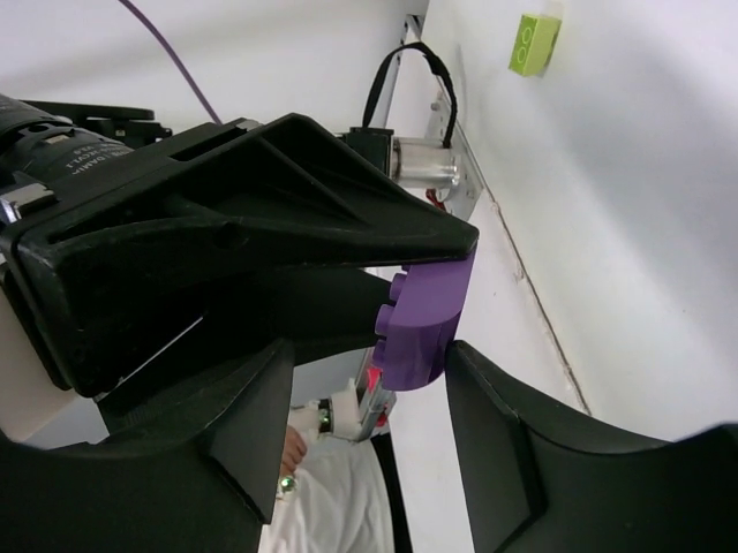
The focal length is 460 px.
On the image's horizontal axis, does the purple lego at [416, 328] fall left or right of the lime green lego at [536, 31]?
left
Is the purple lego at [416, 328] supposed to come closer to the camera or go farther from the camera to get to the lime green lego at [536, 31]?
farther
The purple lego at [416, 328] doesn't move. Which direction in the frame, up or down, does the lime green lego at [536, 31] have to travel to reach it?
down
